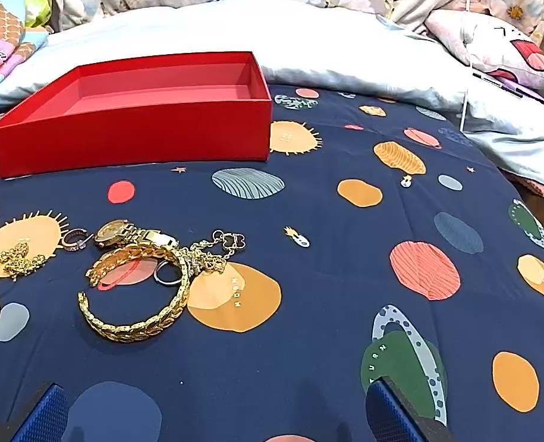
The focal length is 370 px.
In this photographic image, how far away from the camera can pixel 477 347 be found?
16.1 cm

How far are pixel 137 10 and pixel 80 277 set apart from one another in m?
1.16

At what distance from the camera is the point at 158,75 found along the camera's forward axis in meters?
0.45

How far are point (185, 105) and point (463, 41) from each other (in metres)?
0.99

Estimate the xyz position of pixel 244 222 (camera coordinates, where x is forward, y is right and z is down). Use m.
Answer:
(0.223, -0.016, 0.001)

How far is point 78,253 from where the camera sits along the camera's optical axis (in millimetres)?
194

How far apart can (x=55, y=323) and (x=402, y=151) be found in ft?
1.05

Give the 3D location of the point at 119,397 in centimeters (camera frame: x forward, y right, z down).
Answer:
(12.6, -6.1, 7.0)

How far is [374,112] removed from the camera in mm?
440

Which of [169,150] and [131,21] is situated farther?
[131,21]

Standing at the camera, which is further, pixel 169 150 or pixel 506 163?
pixel 506 163

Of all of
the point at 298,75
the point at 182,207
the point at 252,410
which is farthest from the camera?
the point at 298,75

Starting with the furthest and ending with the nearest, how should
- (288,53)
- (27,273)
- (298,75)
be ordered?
1. (288,53)
2. (298,75)
3. (27,273)

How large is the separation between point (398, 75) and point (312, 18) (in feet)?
2.03

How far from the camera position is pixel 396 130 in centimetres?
39.5

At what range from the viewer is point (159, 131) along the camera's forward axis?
0.26m

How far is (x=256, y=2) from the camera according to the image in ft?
3.44

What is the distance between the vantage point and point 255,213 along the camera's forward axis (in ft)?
0.76

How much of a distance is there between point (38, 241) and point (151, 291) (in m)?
0.09

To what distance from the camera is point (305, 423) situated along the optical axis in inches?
4.96

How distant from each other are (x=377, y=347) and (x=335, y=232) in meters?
0.08

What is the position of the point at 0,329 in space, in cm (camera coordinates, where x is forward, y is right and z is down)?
(14.3, -13.6, 5.0)

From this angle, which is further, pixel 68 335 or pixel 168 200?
pixel 168 200
